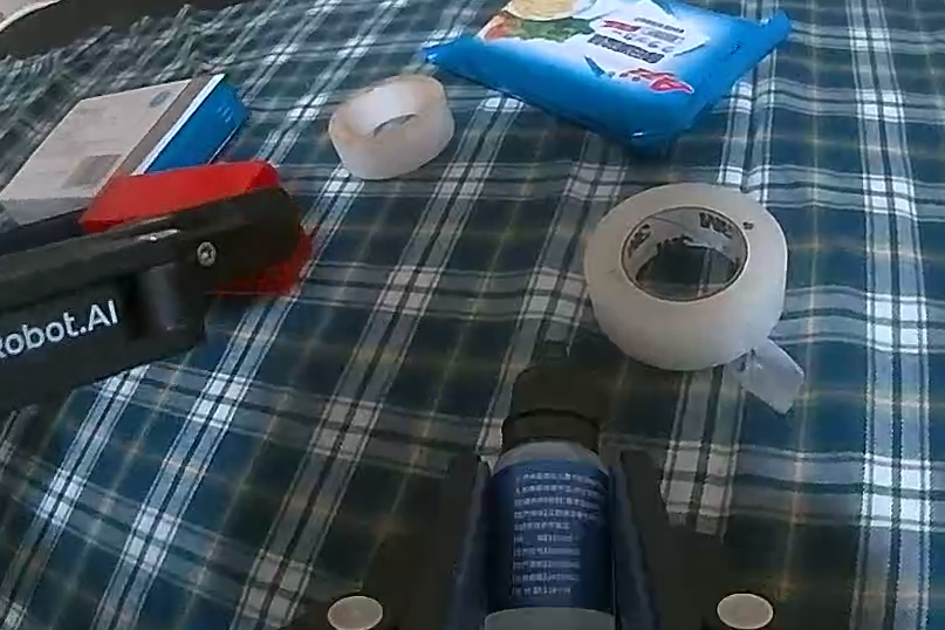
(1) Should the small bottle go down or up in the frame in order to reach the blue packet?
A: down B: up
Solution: B
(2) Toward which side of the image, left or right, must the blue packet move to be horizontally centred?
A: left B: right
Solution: A
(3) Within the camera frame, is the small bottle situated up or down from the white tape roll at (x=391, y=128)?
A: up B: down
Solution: B
